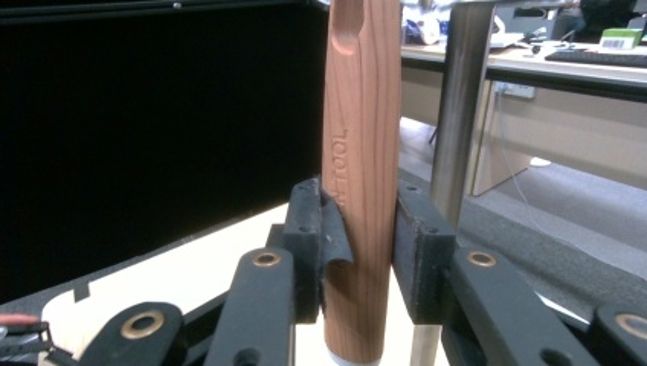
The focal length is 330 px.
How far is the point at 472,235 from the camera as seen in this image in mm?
1590

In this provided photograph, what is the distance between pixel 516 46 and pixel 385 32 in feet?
6.314

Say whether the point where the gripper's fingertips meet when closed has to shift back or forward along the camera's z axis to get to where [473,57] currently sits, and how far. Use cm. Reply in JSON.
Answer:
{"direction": "forward", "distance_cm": 3.9}

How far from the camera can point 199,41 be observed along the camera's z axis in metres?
0.592

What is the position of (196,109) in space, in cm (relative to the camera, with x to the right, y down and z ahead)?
(-24.2, -14.1, 63.1)

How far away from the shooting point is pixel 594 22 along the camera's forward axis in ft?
5.276

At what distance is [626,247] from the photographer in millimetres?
1439

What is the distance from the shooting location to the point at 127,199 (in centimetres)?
62.0

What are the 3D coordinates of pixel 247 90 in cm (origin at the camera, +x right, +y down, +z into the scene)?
(-15.3, -18.7, 67.5)

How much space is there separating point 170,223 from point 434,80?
1563 mm

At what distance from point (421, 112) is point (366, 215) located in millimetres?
1951

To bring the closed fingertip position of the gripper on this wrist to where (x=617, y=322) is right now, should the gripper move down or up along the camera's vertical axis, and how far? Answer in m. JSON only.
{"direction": "down", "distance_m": 0.017}

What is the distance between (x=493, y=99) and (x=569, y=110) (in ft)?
1.040

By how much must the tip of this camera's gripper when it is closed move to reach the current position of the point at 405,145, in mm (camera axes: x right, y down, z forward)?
(596, -280, 2333)

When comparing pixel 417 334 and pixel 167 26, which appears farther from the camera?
pixel 167 26

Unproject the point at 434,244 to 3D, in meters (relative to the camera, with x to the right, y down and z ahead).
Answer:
(0.025, 0.014, 0.074)

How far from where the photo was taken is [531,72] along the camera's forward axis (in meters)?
1.035

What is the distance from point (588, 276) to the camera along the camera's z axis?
1326 millimetres

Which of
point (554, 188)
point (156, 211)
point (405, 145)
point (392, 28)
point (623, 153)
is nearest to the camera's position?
point (392, 28)

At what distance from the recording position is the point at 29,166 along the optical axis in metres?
0.519

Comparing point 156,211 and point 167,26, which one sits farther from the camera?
point 156,211

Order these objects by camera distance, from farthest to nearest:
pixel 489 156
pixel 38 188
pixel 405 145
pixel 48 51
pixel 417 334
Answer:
pixel 405 145
pixel 489 156
pixel 38 188
pixel 48 51
pixel 417 334

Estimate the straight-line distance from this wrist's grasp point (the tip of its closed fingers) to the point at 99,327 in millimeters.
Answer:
528

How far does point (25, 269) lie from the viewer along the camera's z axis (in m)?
0.566

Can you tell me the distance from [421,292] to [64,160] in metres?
0.649

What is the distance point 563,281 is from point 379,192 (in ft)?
5.258
